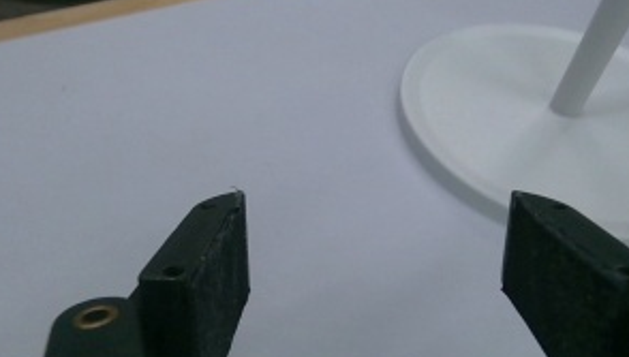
In camera coordinates, the spot at pixel (200, 120) has a depth of 0.286 metres.
In camera coordinates, the spot at pixel (420, 11) has a depth of 0.392 metres.
In camera coordinates, the spot at pixel (443, 154) has a depth of 0.256 metres.
In camera coordinates, the spot at pixel (482, 313) has a depth of 0.199 metres.
In camera coordinates, the spot at pixel (93, 144) has a depth of 0.269 metres.
In camera coordinates, the spot at pixel (148, 110) has a depth of 0.292 metres.
